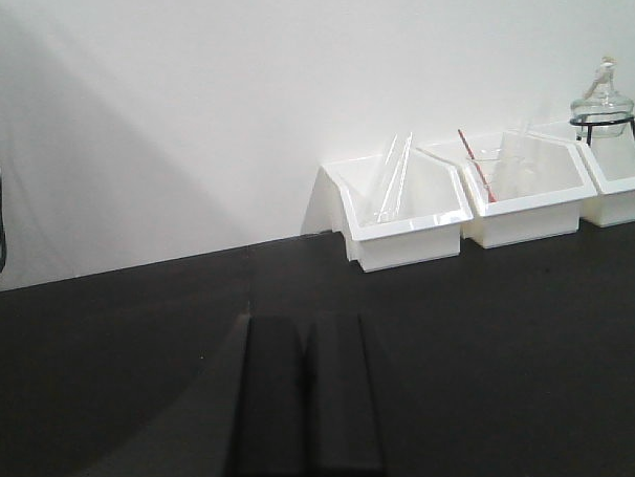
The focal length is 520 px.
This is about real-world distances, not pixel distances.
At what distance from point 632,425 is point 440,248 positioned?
342 mm

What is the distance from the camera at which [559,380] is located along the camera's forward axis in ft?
1.40

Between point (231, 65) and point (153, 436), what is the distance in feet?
2.55

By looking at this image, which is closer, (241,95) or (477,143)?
(241,95)

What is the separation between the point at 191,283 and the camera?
0.74 m

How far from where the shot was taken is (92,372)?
54.7cm

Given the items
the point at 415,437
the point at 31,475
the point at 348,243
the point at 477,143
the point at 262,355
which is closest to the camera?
the point at 415,437

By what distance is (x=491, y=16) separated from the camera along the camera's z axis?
2.682 feet

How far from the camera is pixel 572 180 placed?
0.70 metres

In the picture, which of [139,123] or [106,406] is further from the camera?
[139,123]

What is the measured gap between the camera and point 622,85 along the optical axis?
883mm

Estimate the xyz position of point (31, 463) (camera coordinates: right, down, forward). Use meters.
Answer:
(-0.227, 0.179, 0.417)

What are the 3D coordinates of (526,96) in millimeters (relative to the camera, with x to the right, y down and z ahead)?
(347, -236, 867)

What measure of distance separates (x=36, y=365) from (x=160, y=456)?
1.953 ft

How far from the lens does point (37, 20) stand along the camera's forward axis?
28.84 inches

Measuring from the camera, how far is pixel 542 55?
849 mm

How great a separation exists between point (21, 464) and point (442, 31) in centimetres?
77.6

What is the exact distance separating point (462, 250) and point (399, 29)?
14.20 inches

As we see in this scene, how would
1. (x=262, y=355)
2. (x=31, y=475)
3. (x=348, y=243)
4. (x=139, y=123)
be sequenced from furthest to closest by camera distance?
(x=139, y=123) > (x=348, y=243) > (x=31, y=475) > (x=262, y=355)

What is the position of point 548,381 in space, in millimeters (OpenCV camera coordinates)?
(184, 113, 427)

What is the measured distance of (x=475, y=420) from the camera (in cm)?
39.5

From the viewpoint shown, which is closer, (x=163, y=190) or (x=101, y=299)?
(x=101, y=299)

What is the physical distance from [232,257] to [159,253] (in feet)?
0.43
